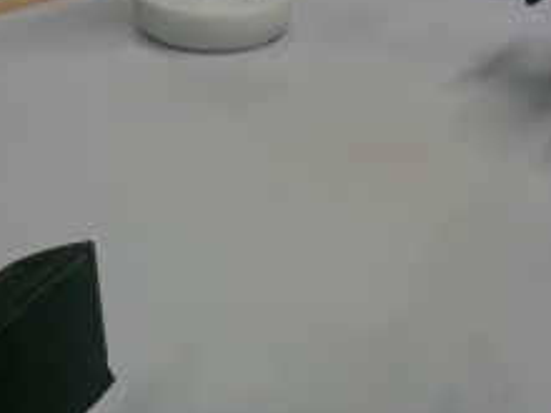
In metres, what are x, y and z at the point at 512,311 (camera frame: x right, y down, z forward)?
(0.093, 0.041, 0.205)

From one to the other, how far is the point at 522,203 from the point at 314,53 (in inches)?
7.97

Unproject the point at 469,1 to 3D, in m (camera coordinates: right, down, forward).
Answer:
(0.181, -0.190, 0.504)

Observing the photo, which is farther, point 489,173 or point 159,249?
point 489,173

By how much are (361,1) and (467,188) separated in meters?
0.290

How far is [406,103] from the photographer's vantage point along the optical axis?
0.343m

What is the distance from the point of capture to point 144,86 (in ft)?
1.173

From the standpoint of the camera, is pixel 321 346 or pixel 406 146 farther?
pixel 406 146

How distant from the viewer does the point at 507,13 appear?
0.483 m

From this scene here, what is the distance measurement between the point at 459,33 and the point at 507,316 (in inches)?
12.02

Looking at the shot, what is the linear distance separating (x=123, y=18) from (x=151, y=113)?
16.4 cm

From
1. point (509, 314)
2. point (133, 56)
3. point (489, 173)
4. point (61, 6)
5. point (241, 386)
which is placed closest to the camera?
point (241, 386)

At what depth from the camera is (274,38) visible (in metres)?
0.422

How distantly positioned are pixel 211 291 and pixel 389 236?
3.26 inches

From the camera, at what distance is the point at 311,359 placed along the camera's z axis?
0.188 m

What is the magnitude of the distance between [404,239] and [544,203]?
80mm

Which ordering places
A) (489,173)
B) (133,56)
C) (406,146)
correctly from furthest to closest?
1. (133,56)
2. (406,146)
3. (489,173)

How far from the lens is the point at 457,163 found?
0.288 meters

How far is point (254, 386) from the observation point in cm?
17.9

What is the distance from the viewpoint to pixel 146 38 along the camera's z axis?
1.378ft

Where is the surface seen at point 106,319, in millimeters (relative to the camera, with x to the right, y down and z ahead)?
(-62, 42, 203)

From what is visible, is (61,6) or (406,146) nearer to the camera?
(406,146)

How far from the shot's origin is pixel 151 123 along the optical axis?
1.048 ft
